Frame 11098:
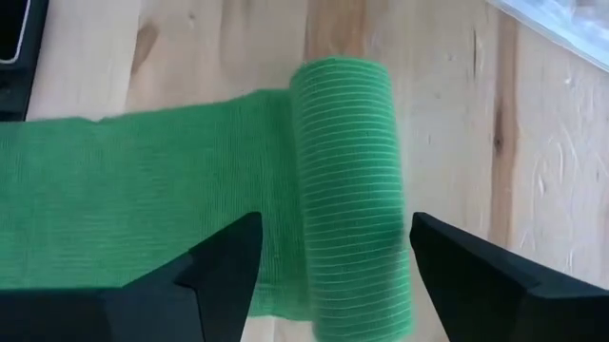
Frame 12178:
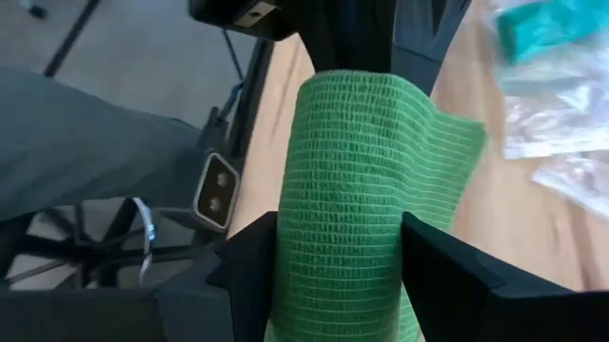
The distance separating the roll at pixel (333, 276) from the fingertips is 2.9 cm.
